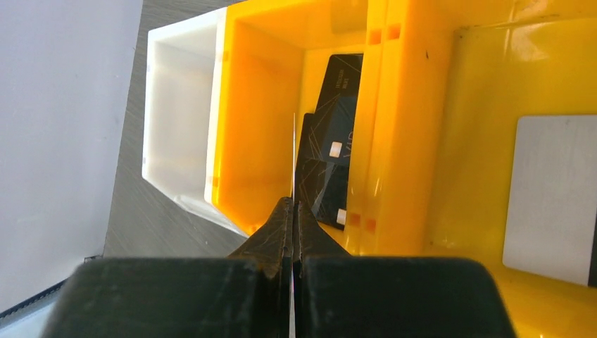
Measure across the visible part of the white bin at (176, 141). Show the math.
Actual span ≈ 17.9 cm
Edge pixels: (178, 22), (193, 213)
Span in the image = √((193 - 178)² + (213 - 22)²) = 192 px
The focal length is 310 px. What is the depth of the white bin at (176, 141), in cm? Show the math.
Depth = focal length · actual span / span in the image = 310 · 17.9 / 192 = 28.9 cm
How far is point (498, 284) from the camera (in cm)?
16.7
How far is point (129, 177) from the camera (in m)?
0.501
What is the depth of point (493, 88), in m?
0.172
